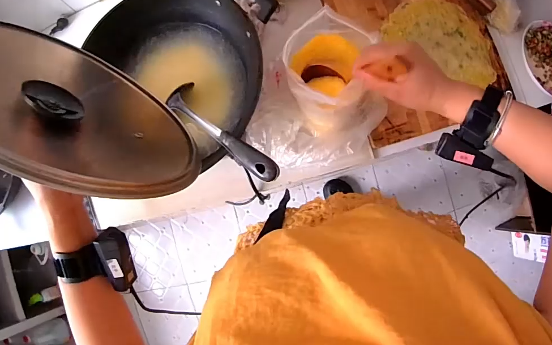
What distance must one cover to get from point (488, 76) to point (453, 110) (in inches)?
15.31

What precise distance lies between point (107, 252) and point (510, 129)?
44.3 centimetres

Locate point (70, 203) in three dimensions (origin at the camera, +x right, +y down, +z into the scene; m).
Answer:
(-0.221, 0.037, 0.327)

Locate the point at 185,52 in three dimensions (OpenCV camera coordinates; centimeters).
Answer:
(-17.1, -22.4, 61.1)

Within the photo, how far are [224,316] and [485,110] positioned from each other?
0.33m

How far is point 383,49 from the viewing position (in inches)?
13.95

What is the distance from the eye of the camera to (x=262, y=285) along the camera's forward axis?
11.49 inches

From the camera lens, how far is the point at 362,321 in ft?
0.74

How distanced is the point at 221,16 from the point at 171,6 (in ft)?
0.33

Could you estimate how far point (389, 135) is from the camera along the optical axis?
0.65 metres

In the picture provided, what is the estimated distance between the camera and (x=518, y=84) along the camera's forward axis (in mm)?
653

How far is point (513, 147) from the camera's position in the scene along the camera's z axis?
307mm

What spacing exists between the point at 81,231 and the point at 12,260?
1.28 m

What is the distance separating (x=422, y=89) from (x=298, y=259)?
0.23m

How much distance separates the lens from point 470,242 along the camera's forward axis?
1.32 m

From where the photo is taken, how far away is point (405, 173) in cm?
135.8

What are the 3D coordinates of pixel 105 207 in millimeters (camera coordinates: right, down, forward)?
(-348, 78, 650)

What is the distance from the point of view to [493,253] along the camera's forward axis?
4.107 ft
